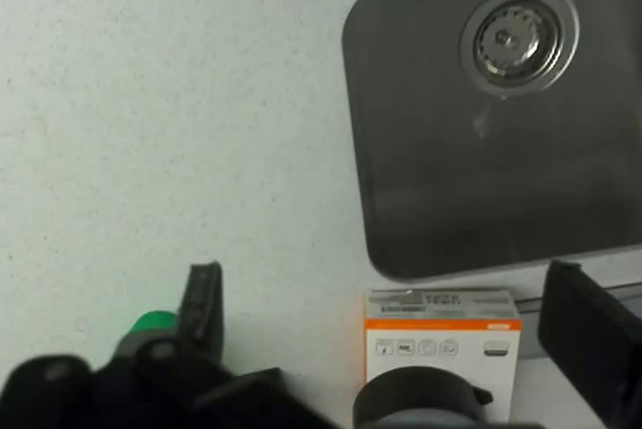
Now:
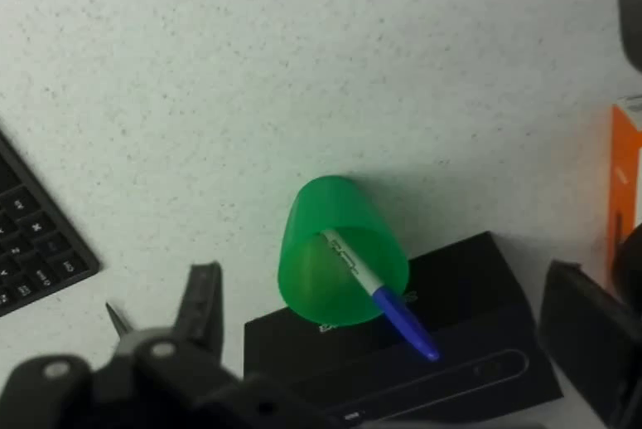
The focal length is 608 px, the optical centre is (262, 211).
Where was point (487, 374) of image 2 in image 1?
out of view
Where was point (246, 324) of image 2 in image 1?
hidden
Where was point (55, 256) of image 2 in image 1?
out of view
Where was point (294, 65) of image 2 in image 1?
[142, 232]
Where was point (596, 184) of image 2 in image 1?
[354, 345]
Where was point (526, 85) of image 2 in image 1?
[304, 271]
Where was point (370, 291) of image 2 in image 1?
hidden
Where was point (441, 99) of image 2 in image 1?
[244, 271]
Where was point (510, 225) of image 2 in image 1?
[293, 364]
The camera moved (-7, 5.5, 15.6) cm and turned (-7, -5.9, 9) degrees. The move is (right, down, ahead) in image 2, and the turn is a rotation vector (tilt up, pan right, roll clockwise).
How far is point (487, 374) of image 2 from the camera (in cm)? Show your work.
Match in image 1: out of view, so can't triangulate
Depth by eye ≈ 40.7 cm
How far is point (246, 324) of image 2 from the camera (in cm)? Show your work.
Match in image 1: hidden, so can't triangulate
Depth by eye ≈ 48.6 cm
